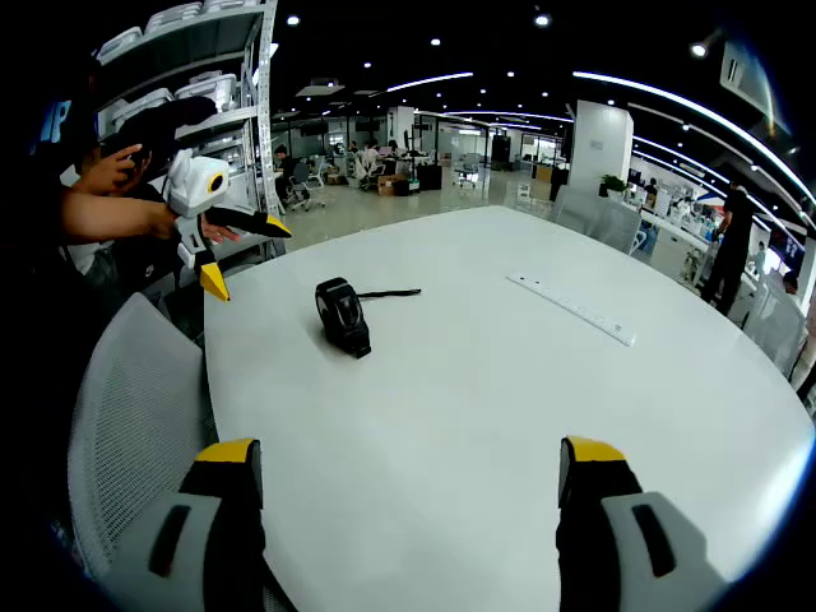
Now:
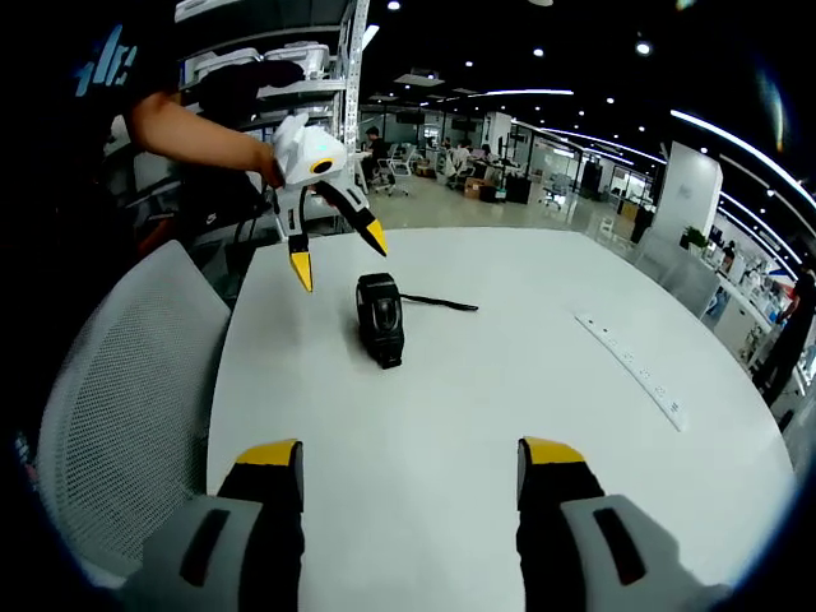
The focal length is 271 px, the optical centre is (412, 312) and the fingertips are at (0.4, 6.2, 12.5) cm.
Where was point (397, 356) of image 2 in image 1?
[366, 344]
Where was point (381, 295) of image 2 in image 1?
[341, 295]
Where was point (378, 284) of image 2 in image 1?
[335, 288]
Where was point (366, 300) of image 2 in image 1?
[329, 303]
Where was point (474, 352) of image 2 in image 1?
[430, 327]
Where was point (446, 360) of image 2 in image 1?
[408, 339]
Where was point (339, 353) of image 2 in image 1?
[313, 355]
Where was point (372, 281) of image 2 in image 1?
[330, 286]
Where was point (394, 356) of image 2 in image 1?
[364, 345]
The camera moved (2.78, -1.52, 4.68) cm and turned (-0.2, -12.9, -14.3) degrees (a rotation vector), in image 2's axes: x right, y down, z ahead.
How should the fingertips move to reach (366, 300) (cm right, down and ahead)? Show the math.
In image 1: (329, 303)
Lens distortion: too large to triangulate
Depth by eye ≈ 30.2 cm
Right of the camera = (x − centre x) × depth ÷ focal length = (366 − 412) × 30.2 ÷ 271 = -5.1 cm
Down from the camera = (y − centre y) × depth ÷ focal length = (300 − 312) × 30.2 ÷ 271 = -1.3 cm
Offset = (right, down, depth) − fingertips = (-5.1, -1.3, 30.2) − (0.4, 6.2, 12.5) = (-5.5, -7.5, 17.7) cm
Would the fingertips close on that exact spot? no
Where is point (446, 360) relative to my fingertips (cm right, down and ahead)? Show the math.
In image 1: (408, 339)
Lens distortion: too large to triangulate
Depth by eye ≈ 33.1 cm
Right of the camera ≈ 4.3 cm
Down from the camera ≈ 5.9 cm
Offset = (right, down, depth) − fingertips = (4.3, 5.9, 33.1) − (0.4, 6.2, 12.5) = (3.9, -0.3, 20.6) cm
Would the fingertips close on that exact spot? no
